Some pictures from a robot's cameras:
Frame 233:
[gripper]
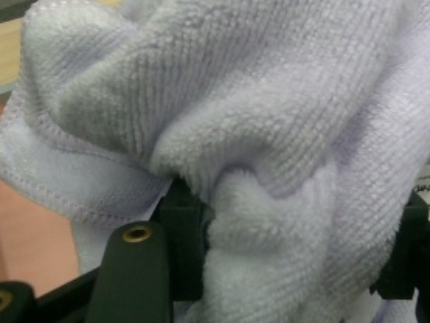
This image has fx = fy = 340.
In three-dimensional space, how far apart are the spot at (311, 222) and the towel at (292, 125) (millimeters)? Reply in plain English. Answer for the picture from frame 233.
roughly 20 millimeters
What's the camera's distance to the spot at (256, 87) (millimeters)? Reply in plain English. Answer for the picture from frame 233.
Maybe 70 millimeters.
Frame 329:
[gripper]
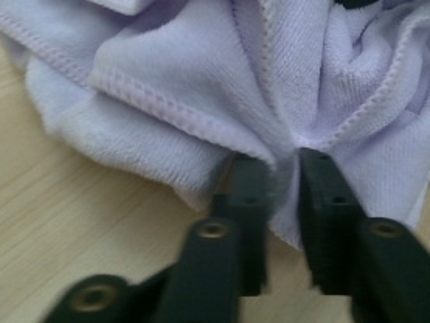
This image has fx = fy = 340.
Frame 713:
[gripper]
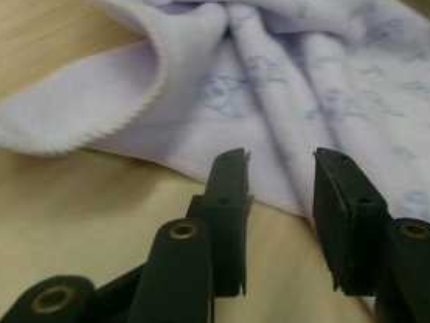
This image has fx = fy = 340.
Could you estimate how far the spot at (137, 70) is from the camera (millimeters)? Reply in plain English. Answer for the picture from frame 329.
Roughly 90 millimeters from the viewpoint.
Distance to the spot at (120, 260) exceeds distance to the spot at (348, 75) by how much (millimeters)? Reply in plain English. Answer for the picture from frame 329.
The spot at (120, 260) sits 22 millimeters further back.
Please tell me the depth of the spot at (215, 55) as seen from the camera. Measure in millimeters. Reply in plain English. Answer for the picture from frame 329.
The camera is 91 millimeters from the spot at (215, 55).
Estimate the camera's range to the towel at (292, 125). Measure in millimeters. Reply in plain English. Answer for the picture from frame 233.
It's about 65 millimeters away.
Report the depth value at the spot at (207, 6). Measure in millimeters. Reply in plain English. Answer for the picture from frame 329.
It's 94 millimeters away.
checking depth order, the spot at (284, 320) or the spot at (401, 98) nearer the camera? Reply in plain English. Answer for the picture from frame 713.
That would be the spot at (284, 320).
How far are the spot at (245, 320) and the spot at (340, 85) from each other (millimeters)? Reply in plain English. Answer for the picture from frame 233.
About 51 millimeters apart.
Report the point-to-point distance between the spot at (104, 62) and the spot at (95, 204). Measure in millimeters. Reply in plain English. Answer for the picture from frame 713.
Just about 54 millimeters.
